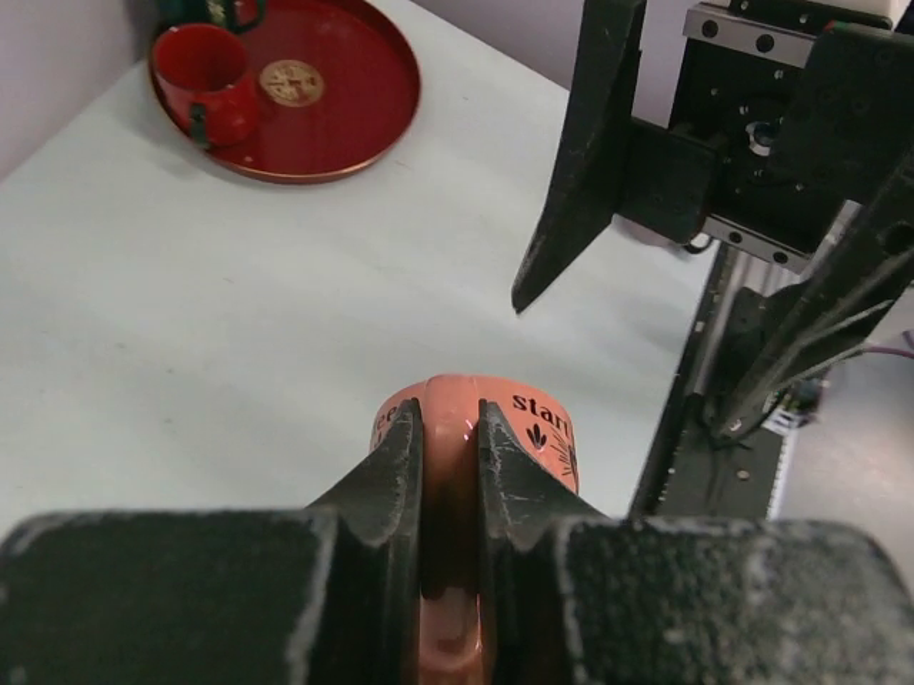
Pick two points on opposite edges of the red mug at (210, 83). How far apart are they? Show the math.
Physical span ≈ 8.8 cm
Edge pixels: (163, 97), (251, 72)
Span in pixels = √((251 - 163)² + (97 - 72)²) = 91 px
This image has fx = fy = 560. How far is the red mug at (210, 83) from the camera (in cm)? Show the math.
Distance = focal length × physical span / span in pixels = 560 × 8.8 / 91 = 54.2 cm
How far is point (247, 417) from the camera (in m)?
0.51
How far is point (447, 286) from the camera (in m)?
0.61
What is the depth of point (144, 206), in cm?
56.2
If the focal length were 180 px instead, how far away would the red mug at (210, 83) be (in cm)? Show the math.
Distance = focal length × physical span / span in pixels = 180 × 8.8 / 91 = 17.4 cm
